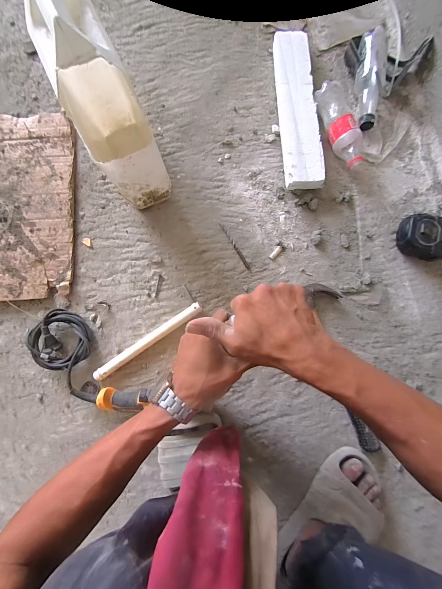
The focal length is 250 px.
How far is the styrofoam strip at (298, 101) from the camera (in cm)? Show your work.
Opposite edges: (290, 31), (306, 189)
Physical size ≈ 34.4 cm
Apparent size = √((306 - 290)² + (189 - 31)²) = 159 px
Depth = focal length · physical size / apparent size = 250 · 34.4 / 159 = 54.1 cm
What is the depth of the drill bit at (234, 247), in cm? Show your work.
Opposite edges: (220, 223), (250, 270)
Physical size ≈ 11.9 cm
Apparent size = √((250 - 220)² + (270 - 223)²) = 56 px
Depth = focal length · physical size / apparent size = 250 · 11.9 / 56 = 53.1 cm
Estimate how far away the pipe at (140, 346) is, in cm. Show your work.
Opposite edges: (94, 378), (199, 305)
Physical size ≈ 25.2 cm
Apparent size = √((199 - 94)² + (378 - 305)²) = 128 px
Depth = focal length · physical size / apparent size = 250 · 25.2 / 128 = 49.2 cm
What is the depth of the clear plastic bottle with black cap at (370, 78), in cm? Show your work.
Opposite edges: (375, 27), (368, 130)
Physical size ≈ 22.1 cm
Apparent size = √((375 - 368)² + (130 - 27)²) = 103 px
Depth = focal length · physical size / apparent size = 250 · 22.1 / 103 = 53.6 cm
